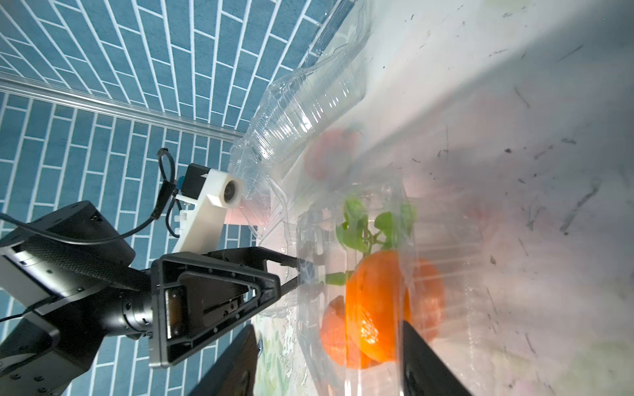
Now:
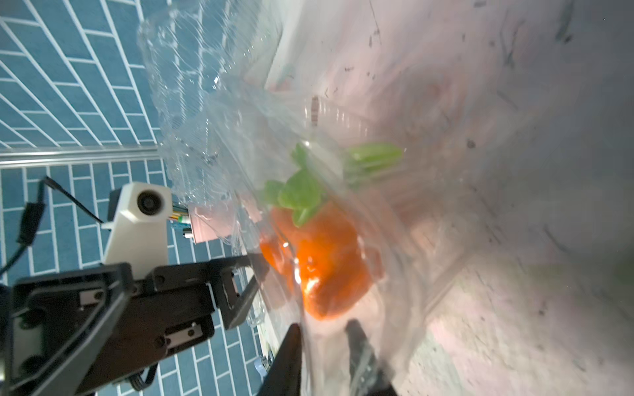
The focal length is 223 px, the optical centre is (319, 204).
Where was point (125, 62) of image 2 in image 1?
[215, 59]
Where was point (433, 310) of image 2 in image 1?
hidden
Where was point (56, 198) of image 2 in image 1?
[115, 146]
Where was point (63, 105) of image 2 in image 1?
[150, 75]
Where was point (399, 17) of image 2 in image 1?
[466, 152]
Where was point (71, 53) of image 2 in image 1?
[176, 42]
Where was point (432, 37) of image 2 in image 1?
[486, 180]
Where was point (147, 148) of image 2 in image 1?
[199, 125]
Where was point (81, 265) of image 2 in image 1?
[119, 211]
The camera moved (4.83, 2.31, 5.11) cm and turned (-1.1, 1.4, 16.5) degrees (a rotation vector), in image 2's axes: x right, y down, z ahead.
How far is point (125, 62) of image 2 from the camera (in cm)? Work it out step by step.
Match in image 1: (215, 59)
Lens distortion: small, but non-square pixels can throw off triangulation
Depth ≈ 40.8 cm
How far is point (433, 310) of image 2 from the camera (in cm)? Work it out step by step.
Match in image 1: hidden, so can't triangulate
Depth ≈ 12.6 cm
